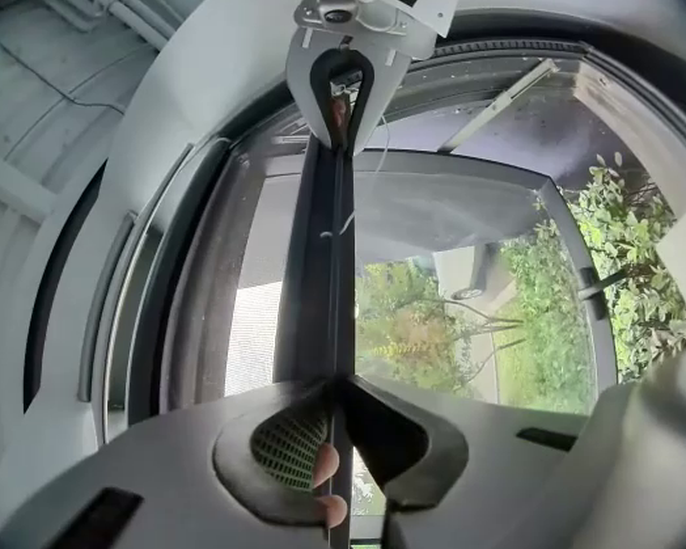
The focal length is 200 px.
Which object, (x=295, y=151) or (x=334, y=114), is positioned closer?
(x=334, y=114)

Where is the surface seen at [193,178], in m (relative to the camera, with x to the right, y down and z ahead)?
(-0.288, -0.186, 0.305)

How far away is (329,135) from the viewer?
157 mm

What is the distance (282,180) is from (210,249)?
251mm

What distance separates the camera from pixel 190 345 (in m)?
0.22

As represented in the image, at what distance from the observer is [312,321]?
0.380 ft

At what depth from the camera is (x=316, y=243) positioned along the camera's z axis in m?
0.13

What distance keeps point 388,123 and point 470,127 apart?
0.587ft

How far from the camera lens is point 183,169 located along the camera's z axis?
0.43m

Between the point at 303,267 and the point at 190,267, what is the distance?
0.763ft

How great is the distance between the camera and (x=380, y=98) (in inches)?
5.23

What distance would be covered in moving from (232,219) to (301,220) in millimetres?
262

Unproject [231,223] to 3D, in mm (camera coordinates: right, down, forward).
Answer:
(-201, -93, 323)

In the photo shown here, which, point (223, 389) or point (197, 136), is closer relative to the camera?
point (223, 389)

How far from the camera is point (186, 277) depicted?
24.1 cm

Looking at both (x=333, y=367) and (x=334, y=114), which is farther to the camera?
(x=334, y=114)

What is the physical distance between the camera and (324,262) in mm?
129

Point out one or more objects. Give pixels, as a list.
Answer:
- mesh (252, 336)
